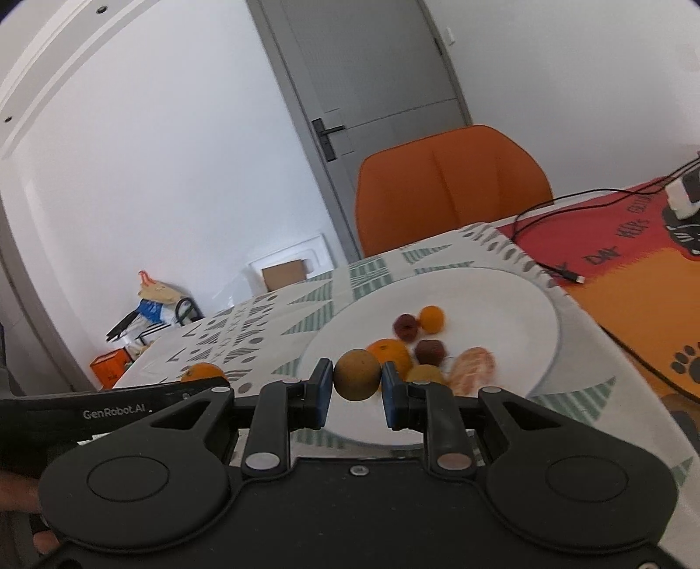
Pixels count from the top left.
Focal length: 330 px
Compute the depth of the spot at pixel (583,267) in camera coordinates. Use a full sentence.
Relative to the camera, the spot at pixel (583,267) sits at a depth of 30.3 cm.
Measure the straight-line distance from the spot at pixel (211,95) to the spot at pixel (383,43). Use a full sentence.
The vector from the spot at pixel (211,95) to the spot at pixel (383,43) has a length of 94.7 cm.
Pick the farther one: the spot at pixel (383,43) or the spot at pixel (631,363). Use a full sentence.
As for the spot at pixel (383,43) and the spot at pixel (631,363), the farther away is the spot at pixel (383,43).
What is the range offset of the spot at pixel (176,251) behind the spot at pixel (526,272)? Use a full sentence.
Relative to the camera, the spot at pixel (176,251) is deeper than the spot at pixel (526,272) by 144.0 cm.
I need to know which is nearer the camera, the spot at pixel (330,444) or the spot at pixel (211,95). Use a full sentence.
The spot at pixel (330,444) and the spot at pixel (211,95) differ in depth, and the closer of them is the spot at pixel (330,444).
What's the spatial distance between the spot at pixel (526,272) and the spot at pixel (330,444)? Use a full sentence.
The segment joining the spot at pixel (526,272) and the spot at pixel (330,444) has a length of 24.6 cm.
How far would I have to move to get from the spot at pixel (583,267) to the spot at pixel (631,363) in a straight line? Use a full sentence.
The distance separating the spot at pixel (583,267) and the spot at pixel (631,363) is roughly 17.7 cm.
